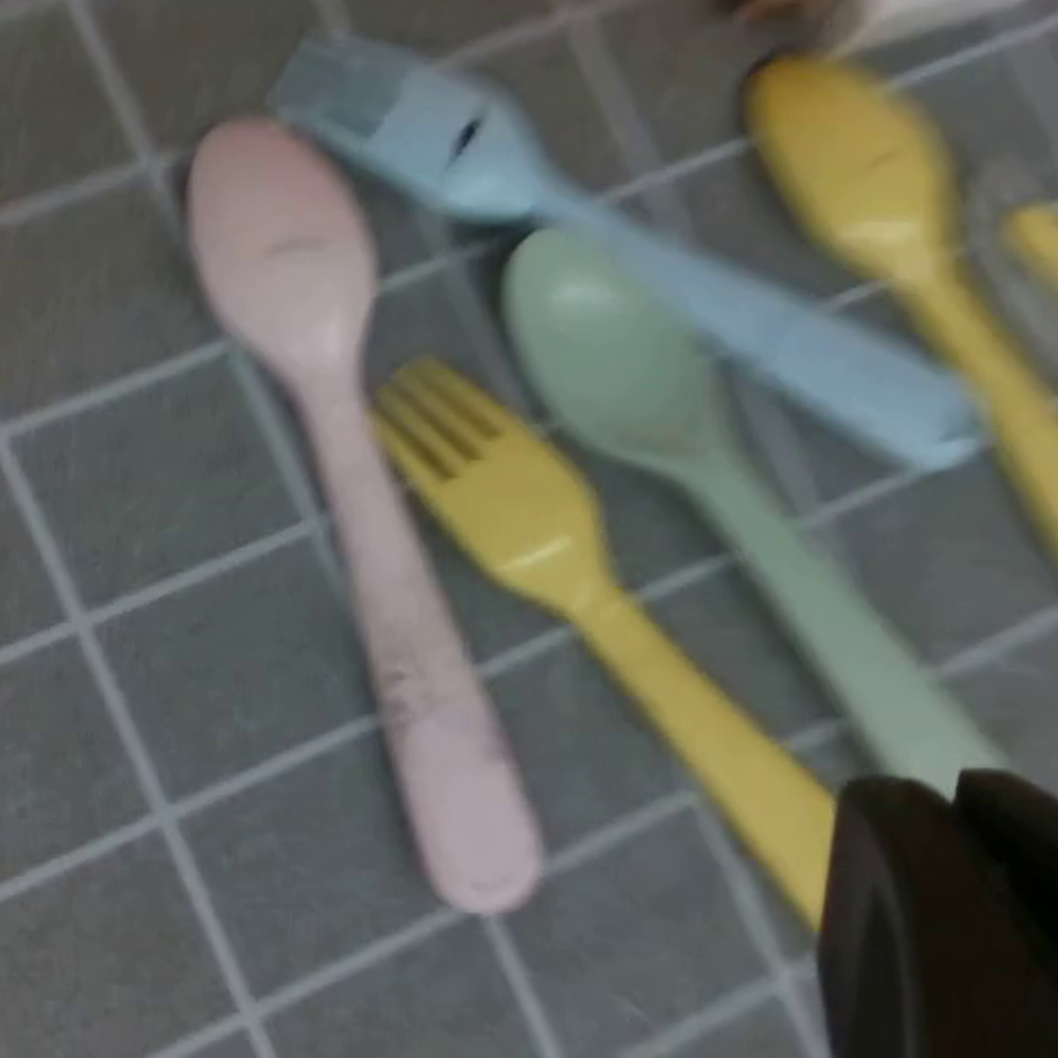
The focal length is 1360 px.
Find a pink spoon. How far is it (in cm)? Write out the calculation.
Location: (279, 232)
Edge pixels: (233, 120), (528, 892)
Apparent size = √((528 - 233)² + (892 - 120)²) = 826 px
Actual size ≈ 16.8 cm
Distance from the camera = focal length · actual size / apparent size = 1360 · 16.8 / 826 = 27.7 cm
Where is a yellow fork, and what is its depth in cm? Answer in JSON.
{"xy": [499, 490], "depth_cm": 27.8}
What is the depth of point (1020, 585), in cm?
30.2
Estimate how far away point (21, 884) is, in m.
0.257
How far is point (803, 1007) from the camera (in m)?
0.280
